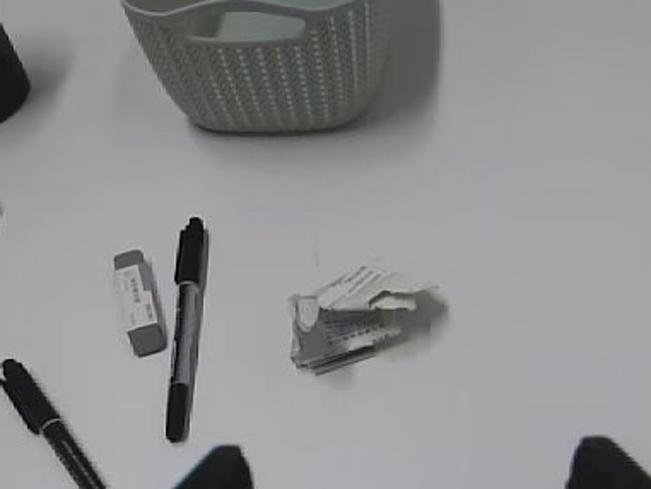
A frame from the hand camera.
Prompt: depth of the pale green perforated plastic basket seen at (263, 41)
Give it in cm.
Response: Close to 45.0cm.

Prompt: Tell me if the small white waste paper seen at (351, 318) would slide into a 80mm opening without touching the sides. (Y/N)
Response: Y

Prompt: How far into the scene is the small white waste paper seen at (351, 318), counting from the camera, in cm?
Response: Depth: 40.9cm.

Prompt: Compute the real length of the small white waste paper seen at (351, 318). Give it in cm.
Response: My estimate is 6.8cm.

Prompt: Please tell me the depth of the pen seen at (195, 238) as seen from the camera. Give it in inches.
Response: 17.9in.

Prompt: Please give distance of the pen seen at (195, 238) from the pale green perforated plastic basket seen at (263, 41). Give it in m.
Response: About 0.111m, straight-line.

